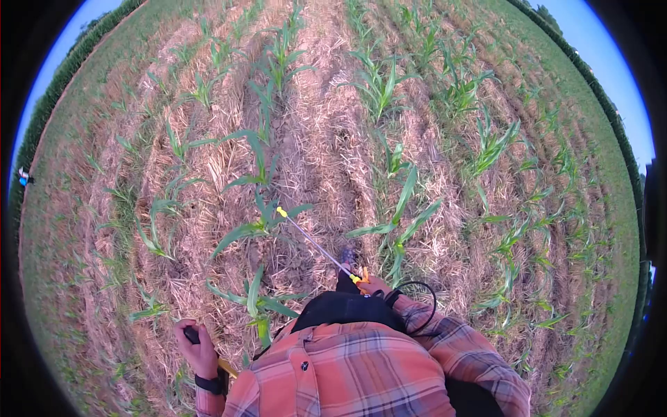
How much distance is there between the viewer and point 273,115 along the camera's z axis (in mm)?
1497

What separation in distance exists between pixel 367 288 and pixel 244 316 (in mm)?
902

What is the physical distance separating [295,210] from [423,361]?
119.3 centimetres

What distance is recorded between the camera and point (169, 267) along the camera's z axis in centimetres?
111.7

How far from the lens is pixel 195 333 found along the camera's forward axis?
0.271 m

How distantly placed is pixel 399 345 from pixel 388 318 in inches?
6.09

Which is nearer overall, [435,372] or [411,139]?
[435,372]

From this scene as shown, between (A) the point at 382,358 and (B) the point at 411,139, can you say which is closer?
(A) the point at 382,358

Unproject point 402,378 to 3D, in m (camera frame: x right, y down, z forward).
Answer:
(0.072, 0.176, 0.169)

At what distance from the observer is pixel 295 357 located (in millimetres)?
219

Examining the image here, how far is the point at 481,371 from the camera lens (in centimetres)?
14.6

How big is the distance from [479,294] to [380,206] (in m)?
0.977

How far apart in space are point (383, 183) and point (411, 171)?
1.106ft

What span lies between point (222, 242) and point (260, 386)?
0.845 meters

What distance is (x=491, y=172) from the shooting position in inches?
56.77

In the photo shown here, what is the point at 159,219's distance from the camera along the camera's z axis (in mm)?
1183

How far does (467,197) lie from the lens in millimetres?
1294

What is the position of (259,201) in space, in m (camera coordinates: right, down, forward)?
(-0.387, -0.059, 1.050)

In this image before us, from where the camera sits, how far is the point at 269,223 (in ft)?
3.464

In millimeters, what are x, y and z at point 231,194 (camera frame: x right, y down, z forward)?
(-677, -124, 1286)
